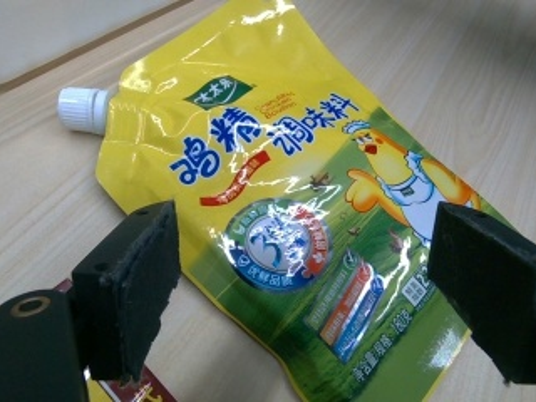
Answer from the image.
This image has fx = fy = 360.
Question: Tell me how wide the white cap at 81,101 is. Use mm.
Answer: 21

